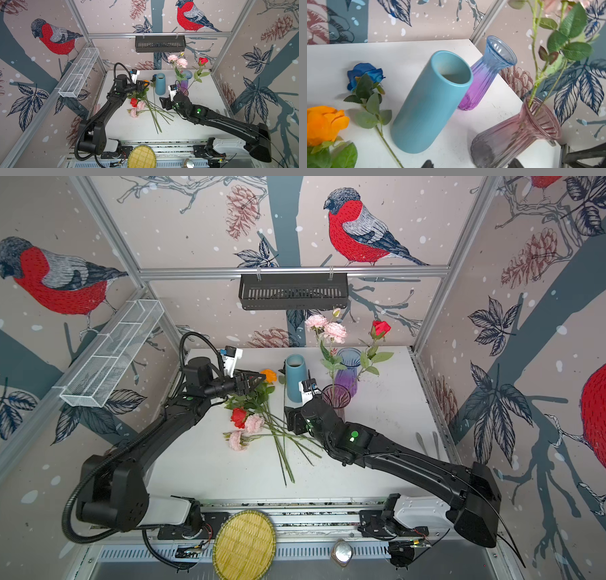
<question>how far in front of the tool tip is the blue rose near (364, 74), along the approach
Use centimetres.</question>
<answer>around 22.2cm</answer>
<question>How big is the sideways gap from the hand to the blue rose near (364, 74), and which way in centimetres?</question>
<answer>left 22.3cm</answer>
